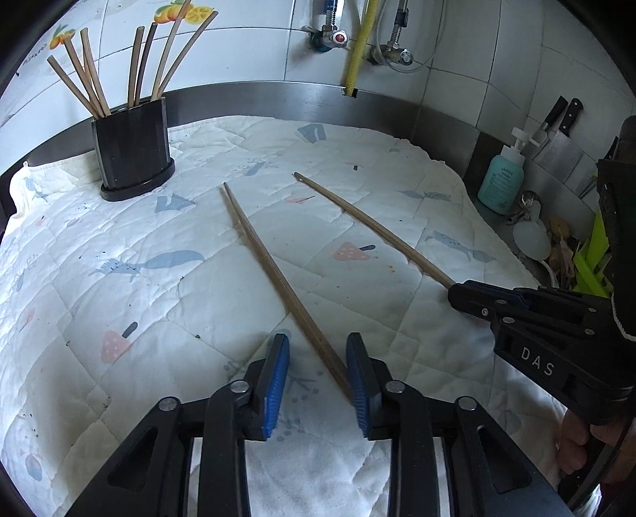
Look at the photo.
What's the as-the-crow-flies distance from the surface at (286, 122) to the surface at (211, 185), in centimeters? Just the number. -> 19.2
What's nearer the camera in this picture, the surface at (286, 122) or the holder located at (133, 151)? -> holder located at (133, 151)
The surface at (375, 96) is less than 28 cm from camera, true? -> No.
